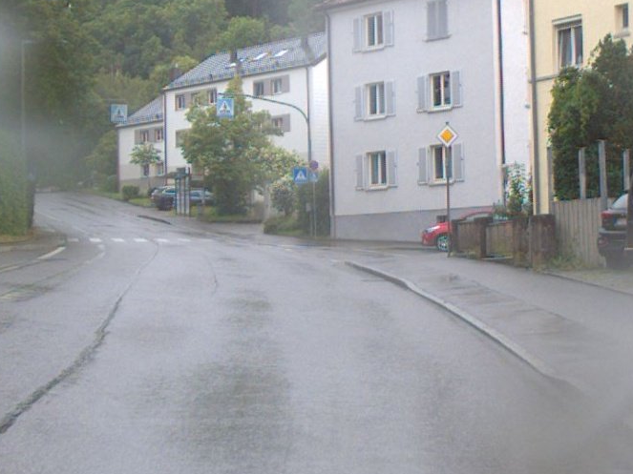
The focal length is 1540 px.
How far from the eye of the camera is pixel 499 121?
58.5 m

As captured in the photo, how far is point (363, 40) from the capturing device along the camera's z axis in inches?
2521

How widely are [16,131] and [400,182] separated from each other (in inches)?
695

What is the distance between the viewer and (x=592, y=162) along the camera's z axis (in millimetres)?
32998

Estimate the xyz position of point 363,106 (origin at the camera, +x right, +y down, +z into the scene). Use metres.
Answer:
(1.96, -5.20, 64.01)

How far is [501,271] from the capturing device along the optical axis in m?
28.6

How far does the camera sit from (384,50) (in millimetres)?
63113

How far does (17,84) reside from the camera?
66.3 meters

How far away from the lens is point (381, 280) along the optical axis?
29.0 metres

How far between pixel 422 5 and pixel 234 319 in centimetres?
4348

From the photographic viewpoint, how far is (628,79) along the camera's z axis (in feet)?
108

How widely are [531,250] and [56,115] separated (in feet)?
134

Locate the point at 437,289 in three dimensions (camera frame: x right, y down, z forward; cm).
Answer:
(195, 80, 2483)

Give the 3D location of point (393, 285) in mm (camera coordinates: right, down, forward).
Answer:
(1376, 815, 27310)

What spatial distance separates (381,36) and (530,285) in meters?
40.0

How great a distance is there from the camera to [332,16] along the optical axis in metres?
65.4

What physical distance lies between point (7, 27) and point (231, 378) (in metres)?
53.5
